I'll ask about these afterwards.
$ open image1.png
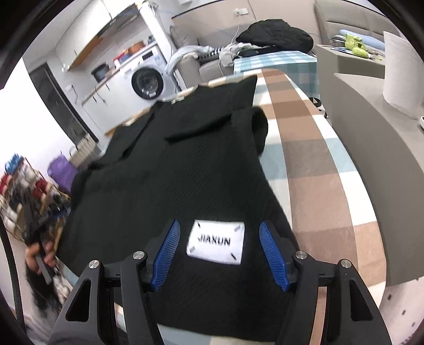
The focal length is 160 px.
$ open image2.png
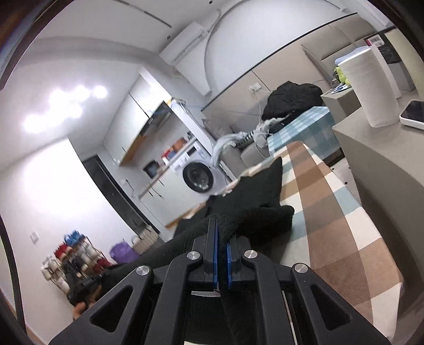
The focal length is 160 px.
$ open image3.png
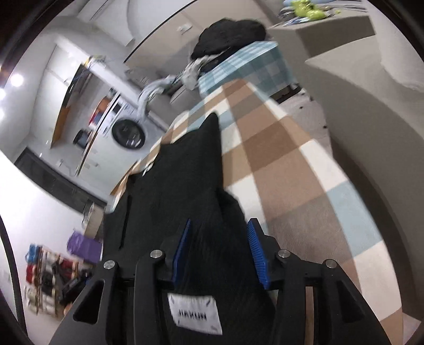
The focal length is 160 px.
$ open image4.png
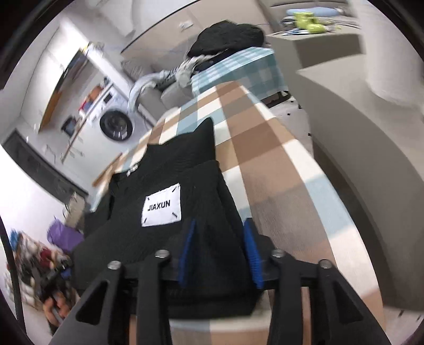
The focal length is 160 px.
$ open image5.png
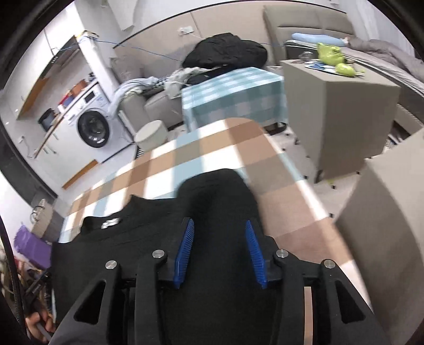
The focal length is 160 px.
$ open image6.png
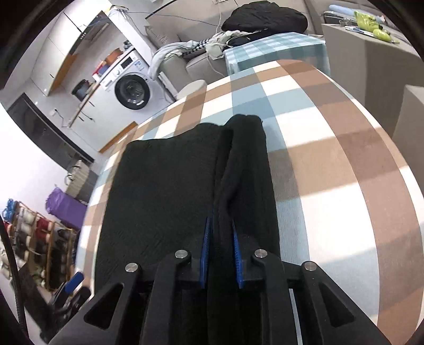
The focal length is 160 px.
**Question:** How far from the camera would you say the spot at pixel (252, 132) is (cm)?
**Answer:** 17.9

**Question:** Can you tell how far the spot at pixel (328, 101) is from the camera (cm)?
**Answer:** 17.8

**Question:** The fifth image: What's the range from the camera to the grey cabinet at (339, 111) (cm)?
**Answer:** 39.3

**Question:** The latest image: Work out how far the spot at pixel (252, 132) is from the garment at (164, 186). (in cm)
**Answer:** 13.7

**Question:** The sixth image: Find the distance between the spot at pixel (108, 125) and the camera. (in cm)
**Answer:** 196.3

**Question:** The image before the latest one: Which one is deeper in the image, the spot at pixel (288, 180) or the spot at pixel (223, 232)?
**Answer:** spot at pixel (288, 180)

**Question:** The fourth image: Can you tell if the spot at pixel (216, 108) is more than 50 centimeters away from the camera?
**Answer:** No.

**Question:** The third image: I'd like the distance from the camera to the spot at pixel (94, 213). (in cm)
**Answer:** 130.5

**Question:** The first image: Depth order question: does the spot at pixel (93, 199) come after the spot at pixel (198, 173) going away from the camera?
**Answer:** Yes.

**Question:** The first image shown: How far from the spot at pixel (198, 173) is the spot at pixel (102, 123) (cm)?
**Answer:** 309.1

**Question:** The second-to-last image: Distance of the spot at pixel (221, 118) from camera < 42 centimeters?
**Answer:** No.

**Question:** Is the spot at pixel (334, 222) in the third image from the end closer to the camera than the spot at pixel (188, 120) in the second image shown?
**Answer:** Yes.

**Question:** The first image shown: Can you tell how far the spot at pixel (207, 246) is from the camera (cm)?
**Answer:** 16.8

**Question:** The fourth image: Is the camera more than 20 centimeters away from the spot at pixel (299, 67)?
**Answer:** Yes.

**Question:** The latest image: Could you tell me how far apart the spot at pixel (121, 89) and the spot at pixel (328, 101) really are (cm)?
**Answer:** 221.5

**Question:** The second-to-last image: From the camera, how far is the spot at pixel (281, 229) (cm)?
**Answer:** 18.7

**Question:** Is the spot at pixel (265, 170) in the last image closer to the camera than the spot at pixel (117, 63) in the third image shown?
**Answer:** Yes.

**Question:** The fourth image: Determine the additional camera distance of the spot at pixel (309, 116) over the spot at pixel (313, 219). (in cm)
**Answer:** 11.9

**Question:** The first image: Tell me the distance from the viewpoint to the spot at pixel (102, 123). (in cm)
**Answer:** 226.1

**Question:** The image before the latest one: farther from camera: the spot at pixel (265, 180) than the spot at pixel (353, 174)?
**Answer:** No.

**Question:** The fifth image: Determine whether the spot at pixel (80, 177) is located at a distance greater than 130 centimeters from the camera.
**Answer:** Yes.

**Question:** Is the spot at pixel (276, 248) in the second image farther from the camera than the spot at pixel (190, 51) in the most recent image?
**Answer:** No.

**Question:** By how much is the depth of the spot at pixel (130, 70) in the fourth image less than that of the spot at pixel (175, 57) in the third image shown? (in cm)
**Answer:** 25.1

